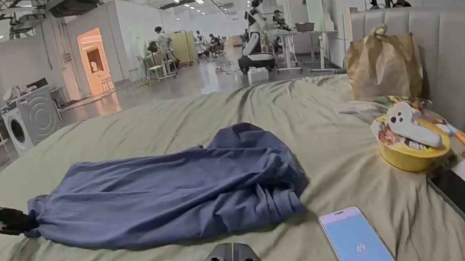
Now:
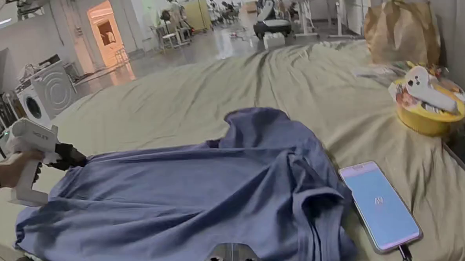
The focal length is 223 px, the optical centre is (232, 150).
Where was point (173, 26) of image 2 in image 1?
[160, 57]
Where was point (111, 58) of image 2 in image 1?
[98, 86]
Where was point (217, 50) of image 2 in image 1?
[203, 84]
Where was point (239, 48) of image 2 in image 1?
[224, 82]
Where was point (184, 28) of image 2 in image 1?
[171, 60]
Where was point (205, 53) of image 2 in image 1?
[191, 86]
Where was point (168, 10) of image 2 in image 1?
[155, 41]
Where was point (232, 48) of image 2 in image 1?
[217, 82]
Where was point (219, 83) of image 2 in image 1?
[200, 121]
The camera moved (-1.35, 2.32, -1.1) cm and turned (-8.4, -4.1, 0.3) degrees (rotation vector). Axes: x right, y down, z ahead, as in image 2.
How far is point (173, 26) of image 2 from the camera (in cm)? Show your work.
Same point in image 1: (160, 57)
Lens distortion: too large to triangulate
Estimated depth ≈ 552.4 cm
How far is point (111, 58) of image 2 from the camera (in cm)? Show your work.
Same point in image 1: (98, 86)
Lens distortion: too large to triangulate
Estimated depth ≈ 634.2 cm
